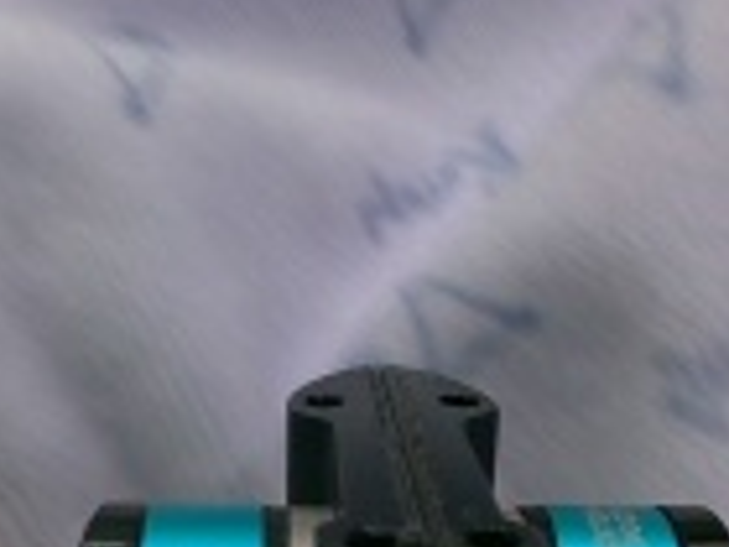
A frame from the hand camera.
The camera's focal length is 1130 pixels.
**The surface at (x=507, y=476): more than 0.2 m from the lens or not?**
No.

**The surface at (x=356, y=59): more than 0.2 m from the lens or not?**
No.

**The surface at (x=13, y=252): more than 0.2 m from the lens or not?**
No.

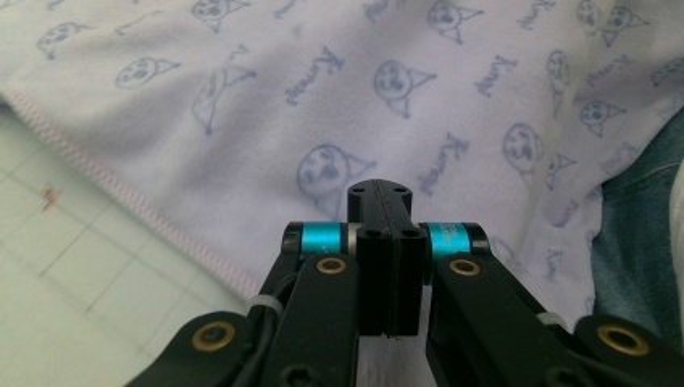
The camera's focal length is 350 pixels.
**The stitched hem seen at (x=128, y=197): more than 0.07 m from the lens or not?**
Yes.

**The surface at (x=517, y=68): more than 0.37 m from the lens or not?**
No.

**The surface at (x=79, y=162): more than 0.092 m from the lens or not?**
Yes.

